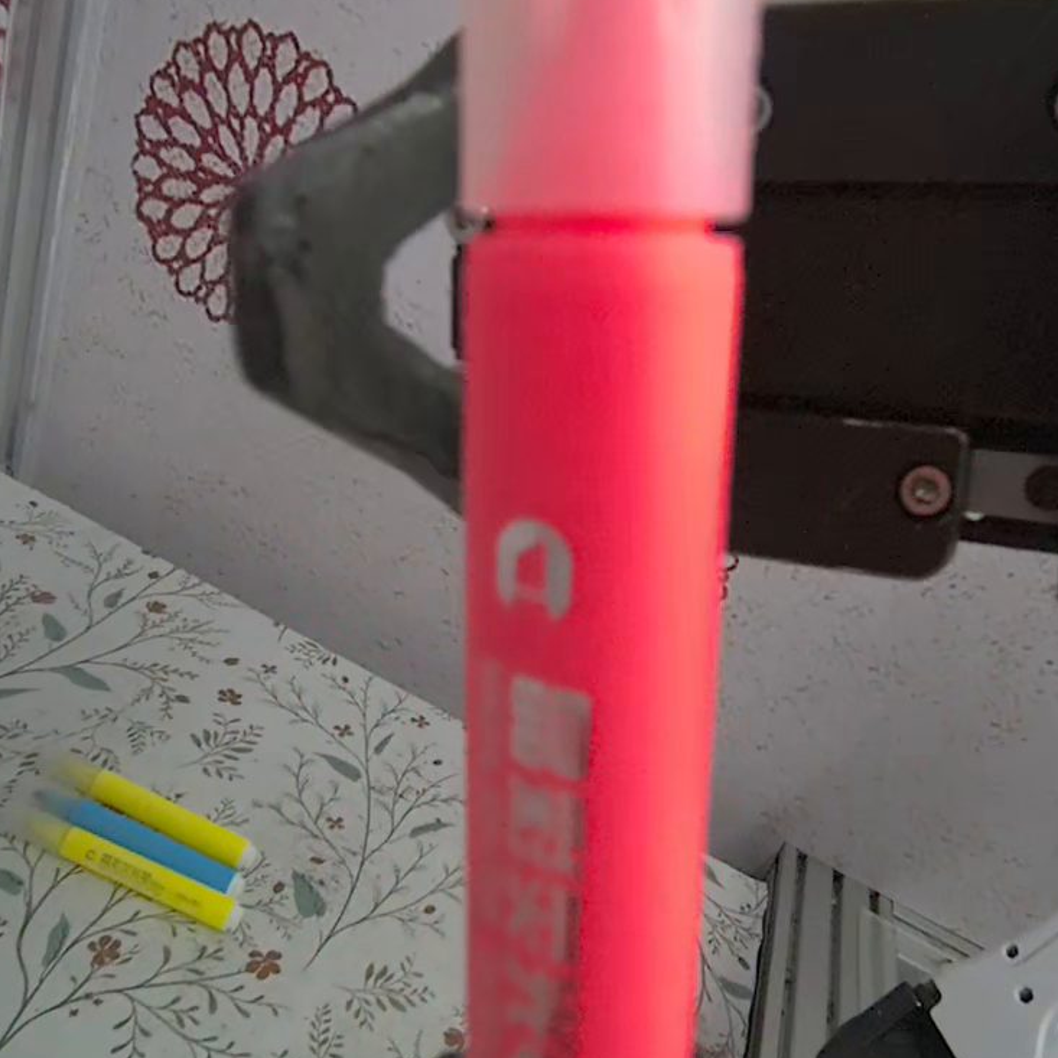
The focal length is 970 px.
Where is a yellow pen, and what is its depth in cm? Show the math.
Pixel: (57, 834)
Edges: (21, 820), (237, 920)
Apparent span = sqrt((237 - 21)**2 + (920 - 820)**2) = 238 px
Actual span ~ 12.4 cm
Distance = focal length * actual span / apparent span = 970 * 12.4 / 238 = 50.5 cm
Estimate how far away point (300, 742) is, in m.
0.65
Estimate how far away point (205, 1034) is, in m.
0.46
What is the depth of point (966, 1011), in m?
0.41
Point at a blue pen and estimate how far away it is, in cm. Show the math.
Pixel: (143, 840)
Edges: (40, 794), (236, 883)
Apparent span = sqrt((236 - 40)**2 + (883 - 794)**2) = 215 px
Actual span ~ 11.5 cm
Distance = focal length * actual span / apparent span = 970 * 11.5 / 215 = 51.9 cm
